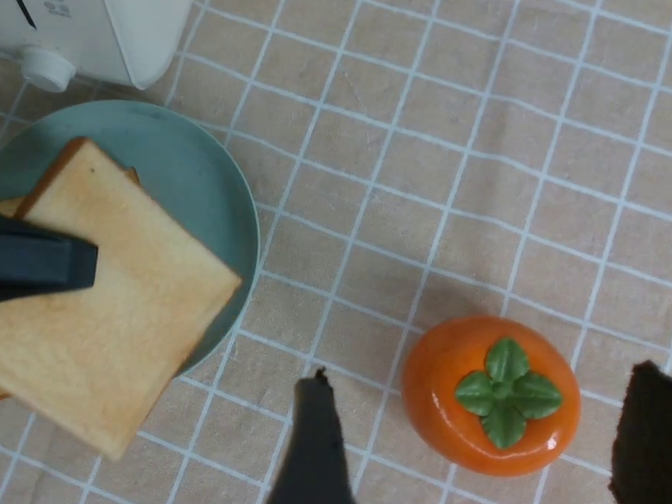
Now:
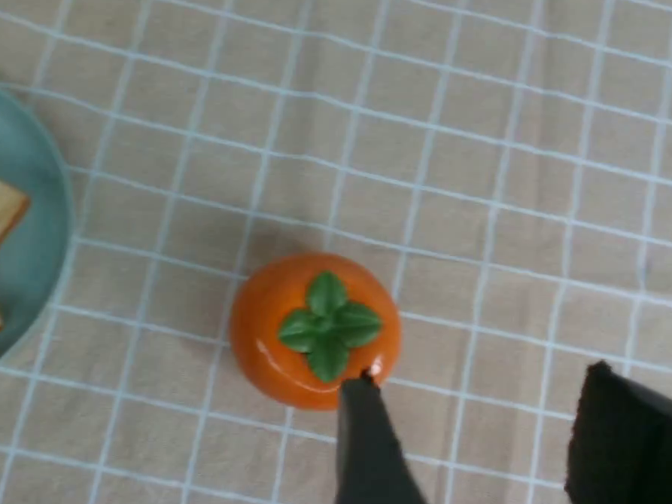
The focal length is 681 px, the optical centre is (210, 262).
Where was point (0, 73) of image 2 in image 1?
[204, 113]
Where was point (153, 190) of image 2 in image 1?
[333, 234]
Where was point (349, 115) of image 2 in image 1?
[535, 181]
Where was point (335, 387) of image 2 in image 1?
[508, 455]
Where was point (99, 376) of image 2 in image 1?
[271, 401]
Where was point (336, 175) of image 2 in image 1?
[519, 240]
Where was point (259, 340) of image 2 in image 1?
[435, 396]
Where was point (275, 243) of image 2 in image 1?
[448, 299]
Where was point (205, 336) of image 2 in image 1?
[374, 380]
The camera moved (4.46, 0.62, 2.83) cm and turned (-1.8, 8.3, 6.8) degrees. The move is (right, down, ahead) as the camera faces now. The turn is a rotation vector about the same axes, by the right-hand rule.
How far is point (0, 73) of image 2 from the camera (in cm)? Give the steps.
Same point in image 1: (204, 113)
Lens distortion: small
Corrected for the turn = (204, 113) rotated by (1.8, -8.3, -6.8) degrees = (85, 96)
Shift in x = 85 − 0 = 85 px
Pixels from centre = 85 − 210 = -125 px
Depth = (focal length × move right − pixels from centre × move ahead) ÷ shift = (681 × 4.46 − (-125) × 2.83) ÷ 85 = (3037.26 − (-353.75)) ÷ 85 = 3391.01 ÷ 85 = 39.9 cm
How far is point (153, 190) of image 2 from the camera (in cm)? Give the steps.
Same point in image 1: (333, 234)
Lens distortion: small
Corrected for the turn = (333, 234) rotated by (1.8, -8.3, -6.8) degrees = (228, 205)
Shift in x = 228 − 153 = 75 px
Pixels from centre = 228 − 210 = 18 px
Depth = (focal length × move right − pixels from centre × move ahead) ÷ shift = (681 × 4.46 − 18 × 2.83) ÷ 75 = (3037.26 − 50.94) ÷ 75 = 2986.32 ÷ 75 = 39.8 cm
